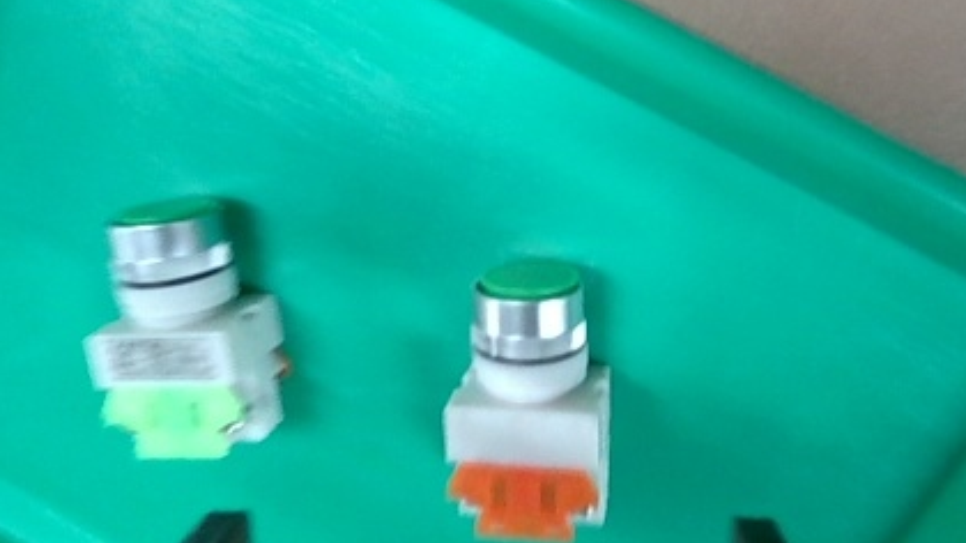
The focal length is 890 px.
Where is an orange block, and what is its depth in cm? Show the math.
Pixel: (527, 505)
Opposite edges: (450, 498), (590, 508)
Apparent size = √((590 − 450)² + (508 − 498)²) = 140 px
Physical size ≈ 3.4 cm
Distance from the camera = focal length × physical size ÷ apparent size = 890 × 3.4 ÷ 140 = 21.6 cm
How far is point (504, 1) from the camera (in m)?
0.193
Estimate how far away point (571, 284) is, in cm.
21.4
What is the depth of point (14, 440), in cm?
26.9
